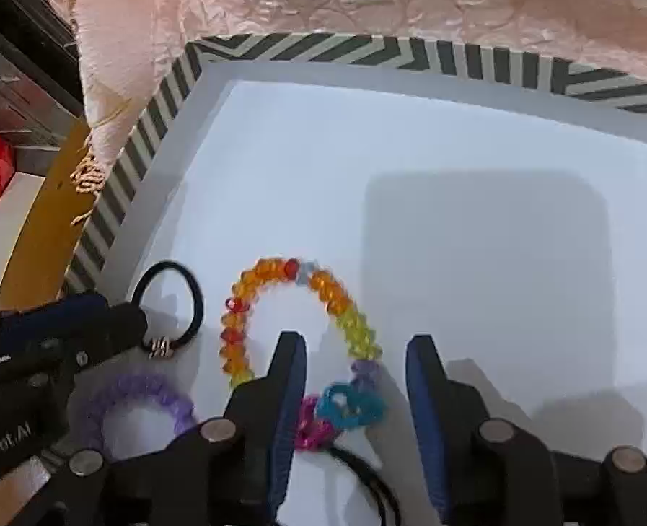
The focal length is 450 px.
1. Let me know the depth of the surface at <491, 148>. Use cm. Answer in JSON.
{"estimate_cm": 16.3}
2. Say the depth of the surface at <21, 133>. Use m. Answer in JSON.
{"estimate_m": 1.805}
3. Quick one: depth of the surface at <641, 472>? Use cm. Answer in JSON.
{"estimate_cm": 5.8}
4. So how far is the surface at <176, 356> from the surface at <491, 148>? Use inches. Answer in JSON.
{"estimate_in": 6.4}
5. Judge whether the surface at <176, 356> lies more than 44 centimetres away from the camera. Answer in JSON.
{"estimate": false}
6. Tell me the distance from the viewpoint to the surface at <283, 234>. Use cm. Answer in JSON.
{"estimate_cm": 18.8}
